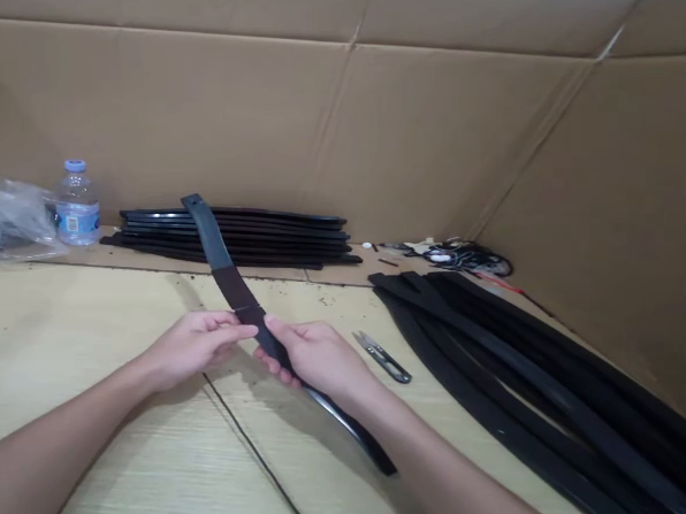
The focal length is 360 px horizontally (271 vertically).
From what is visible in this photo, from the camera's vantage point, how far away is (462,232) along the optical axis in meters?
0.867

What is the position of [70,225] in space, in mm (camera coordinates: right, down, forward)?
(-440, -66, 501)

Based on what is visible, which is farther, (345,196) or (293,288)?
(345,196)

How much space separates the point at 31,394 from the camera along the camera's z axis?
11.63 inches

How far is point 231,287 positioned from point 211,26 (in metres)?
0.490

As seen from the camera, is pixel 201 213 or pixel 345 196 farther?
pixel 345 196

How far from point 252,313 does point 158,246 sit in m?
0.307

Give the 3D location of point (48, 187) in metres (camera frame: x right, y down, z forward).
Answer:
(-0.515, -0.164, 0.522)

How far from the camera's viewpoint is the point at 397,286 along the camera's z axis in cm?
65.7

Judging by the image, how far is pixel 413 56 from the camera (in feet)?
1.880

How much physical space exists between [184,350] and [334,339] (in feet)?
0.446

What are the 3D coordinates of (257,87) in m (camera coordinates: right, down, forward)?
(-0.120, -0.351, 0.536)

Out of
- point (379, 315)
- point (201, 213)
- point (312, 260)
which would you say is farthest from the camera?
point (312, 260)

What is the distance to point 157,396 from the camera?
34.6cm

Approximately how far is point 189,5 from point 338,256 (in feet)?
1.868

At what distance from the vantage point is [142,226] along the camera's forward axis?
55.2cm

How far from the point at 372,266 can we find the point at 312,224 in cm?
14.8

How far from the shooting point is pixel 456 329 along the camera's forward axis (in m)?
0.585

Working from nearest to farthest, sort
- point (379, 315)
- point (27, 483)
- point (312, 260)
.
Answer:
point (27, 483) < point (379, 315) < point (312, 260)

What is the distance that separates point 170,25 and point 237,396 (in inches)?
25.35

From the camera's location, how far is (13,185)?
48.2cm

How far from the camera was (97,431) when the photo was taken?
25.0 cm
